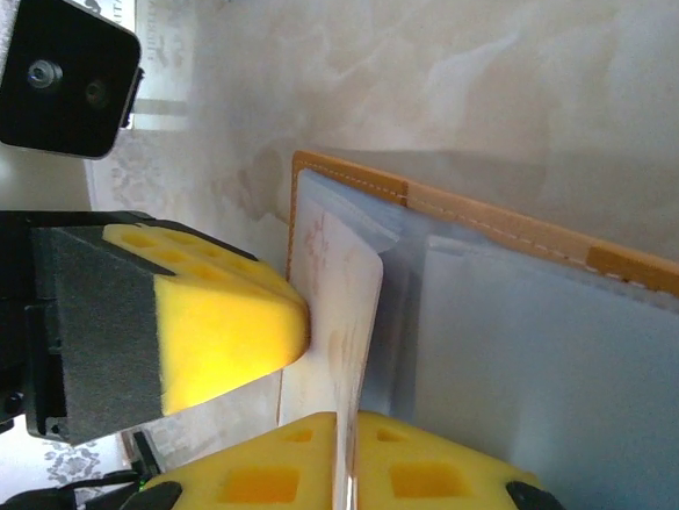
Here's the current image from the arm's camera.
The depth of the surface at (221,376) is 12 cm.
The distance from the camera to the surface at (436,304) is 10 cm.
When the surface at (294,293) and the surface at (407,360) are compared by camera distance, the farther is the surface at (294,293).
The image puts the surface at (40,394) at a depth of 13 cm.
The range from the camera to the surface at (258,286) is 13 cm.
